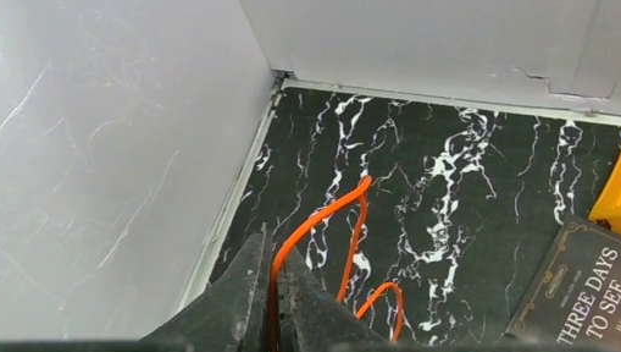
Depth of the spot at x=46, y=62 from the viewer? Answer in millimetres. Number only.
411

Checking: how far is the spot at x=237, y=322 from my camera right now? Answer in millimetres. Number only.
82

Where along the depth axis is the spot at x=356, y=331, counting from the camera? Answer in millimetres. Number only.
83

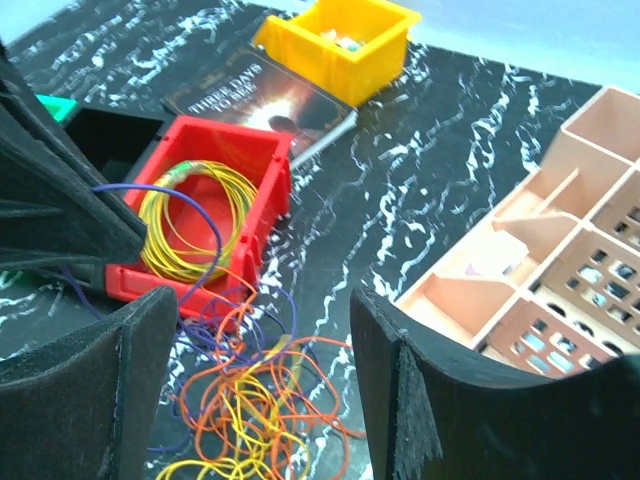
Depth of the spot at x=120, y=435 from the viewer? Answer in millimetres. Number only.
93

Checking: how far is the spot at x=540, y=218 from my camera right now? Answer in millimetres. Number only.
352

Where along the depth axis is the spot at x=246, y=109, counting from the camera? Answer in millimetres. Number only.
531

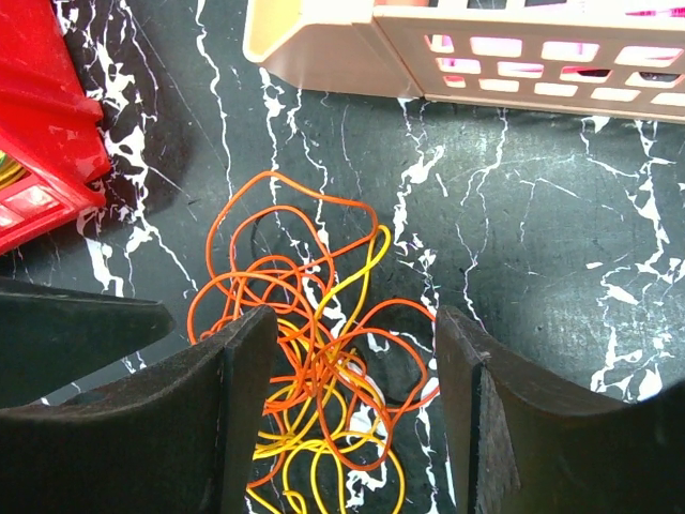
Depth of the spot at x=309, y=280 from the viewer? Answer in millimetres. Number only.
235

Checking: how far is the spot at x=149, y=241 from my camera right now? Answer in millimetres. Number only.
268

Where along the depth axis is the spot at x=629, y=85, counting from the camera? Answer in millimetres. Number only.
147

